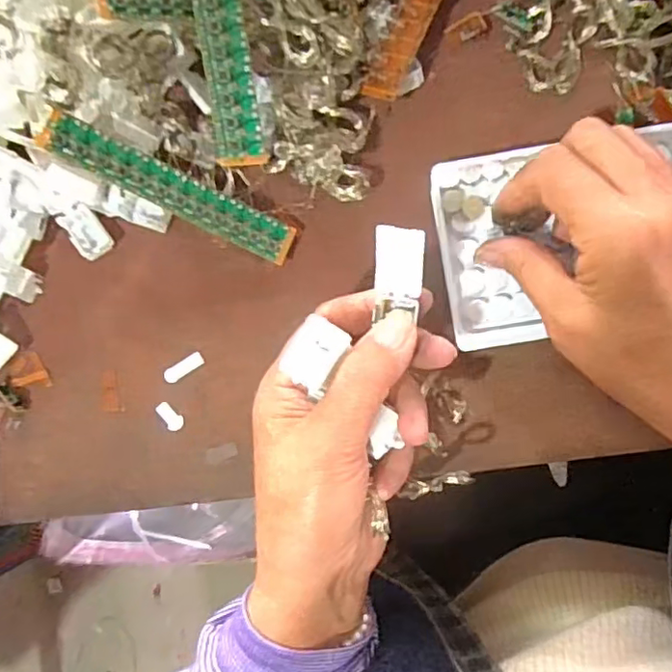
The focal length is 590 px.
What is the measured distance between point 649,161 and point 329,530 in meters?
0.206

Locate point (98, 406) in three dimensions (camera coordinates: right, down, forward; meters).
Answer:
(-0.132, 0.043, 0.351)

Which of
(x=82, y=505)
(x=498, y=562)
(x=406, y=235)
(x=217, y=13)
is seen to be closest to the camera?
(x=406, y=235)

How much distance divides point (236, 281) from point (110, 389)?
0.313 feet

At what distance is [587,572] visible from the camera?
37.0 centimetres

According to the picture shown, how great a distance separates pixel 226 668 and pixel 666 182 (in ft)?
0.927

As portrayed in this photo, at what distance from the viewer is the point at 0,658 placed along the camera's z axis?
1146mm

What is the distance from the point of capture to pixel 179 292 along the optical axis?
1.159 feet

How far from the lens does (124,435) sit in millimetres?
348

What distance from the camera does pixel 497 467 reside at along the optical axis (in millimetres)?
314

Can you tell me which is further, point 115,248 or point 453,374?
point 115,248

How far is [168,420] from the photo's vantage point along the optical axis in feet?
1.125

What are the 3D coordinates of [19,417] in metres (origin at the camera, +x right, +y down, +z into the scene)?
(-0.175, 0.049, 0.353)

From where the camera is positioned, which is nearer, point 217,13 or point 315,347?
point 315,347

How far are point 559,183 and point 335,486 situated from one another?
6.03 inches

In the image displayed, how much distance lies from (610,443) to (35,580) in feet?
3.802

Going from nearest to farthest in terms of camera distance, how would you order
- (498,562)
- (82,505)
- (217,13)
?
(217,13)
(82,505)
(498,562)

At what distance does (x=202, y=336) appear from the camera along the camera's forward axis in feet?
1.143

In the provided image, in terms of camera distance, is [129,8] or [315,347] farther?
[129,8]

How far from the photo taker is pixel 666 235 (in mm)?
217

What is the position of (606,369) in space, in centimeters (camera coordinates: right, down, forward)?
(11.5, 1.5, 23.8)

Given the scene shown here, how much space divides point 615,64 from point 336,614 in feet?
1.072

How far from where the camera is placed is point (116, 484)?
34.3 cm
